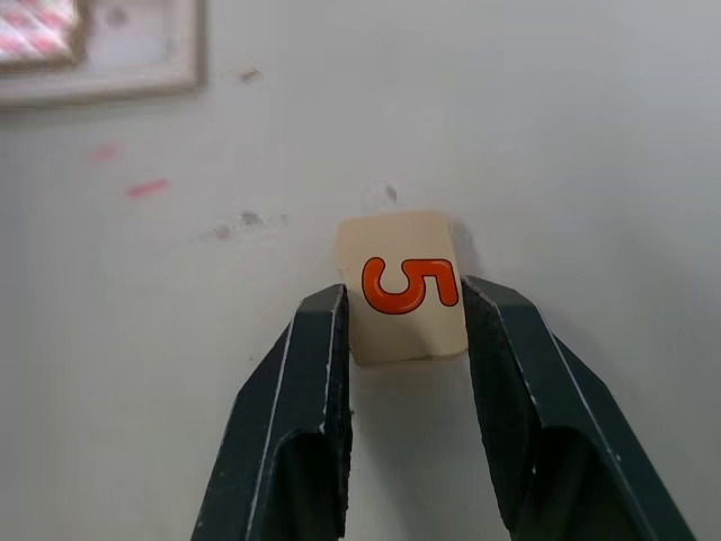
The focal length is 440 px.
<question>How far does the point at (510, 312) lie from the point of view of this shot?
1. 162 millimeters 2. 78 millimeters</question>
<answer>2. 78 millimeters</answer>
<question>Of the loose number tile at (402, 286) and the point at (386, 180), is the latter farther from the camera?
1. Yes 2. No</question>
<answer>1. Yes</answer>
<question>Assess if the point at (492, 411) is at a larger distance from the camera than the point at (421, 275).
1. Yes 2. No</question>
<answer>2. No</answer>
<question>The point at (160, 89) — depth?
1. 262 millimeters 2. 140 millimeters</question>
<answer>2. 140 millimeters</answer>
